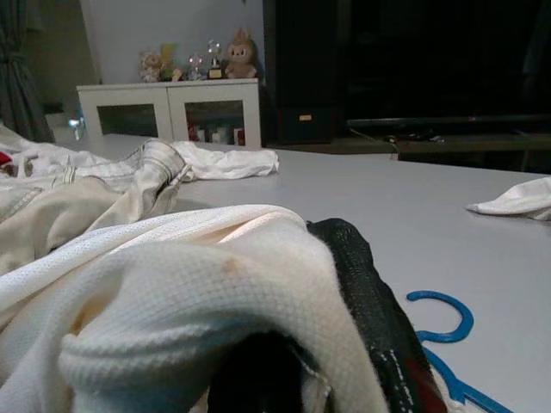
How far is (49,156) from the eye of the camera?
24.30 inches

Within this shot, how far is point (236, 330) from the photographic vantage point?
0.06 meters

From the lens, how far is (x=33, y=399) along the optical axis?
0.07m

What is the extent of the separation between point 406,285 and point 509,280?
0.10m

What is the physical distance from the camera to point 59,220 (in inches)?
14.29

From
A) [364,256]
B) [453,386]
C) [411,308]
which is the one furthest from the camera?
[411,308]

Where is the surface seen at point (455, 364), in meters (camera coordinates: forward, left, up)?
(0.227, -0.118, -0.106)

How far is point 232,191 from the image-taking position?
2.036ft

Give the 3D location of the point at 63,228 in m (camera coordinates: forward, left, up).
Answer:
(0.364, 0.221, -0.028)

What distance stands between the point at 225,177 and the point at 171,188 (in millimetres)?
255

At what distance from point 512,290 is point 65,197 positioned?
44.8cm

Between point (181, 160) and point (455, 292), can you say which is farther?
point (181, 160)

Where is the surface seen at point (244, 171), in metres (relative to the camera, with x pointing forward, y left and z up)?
(0.710, 0.060, 0.062)

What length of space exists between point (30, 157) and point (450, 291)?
0.72 metres

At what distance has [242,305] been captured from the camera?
5.8cm

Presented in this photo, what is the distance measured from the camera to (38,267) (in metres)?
0.08

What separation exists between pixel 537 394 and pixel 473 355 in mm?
36

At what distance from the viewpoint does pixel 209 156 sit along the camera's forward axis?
2.395 feet

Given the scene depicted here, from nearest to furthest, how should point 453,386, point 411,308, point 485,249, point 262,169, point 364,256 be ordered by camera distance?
point 364,256 < point 453,386 < point 411,308 < point 485,249 < point 262,169

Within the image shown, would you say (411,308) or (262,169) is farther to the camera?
(262,169)

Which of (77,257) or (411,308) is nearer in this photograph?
(77,257)

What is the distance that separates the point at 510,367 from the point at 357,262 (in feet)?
0.73

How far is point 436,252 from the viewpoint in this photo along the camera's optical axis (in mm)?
375
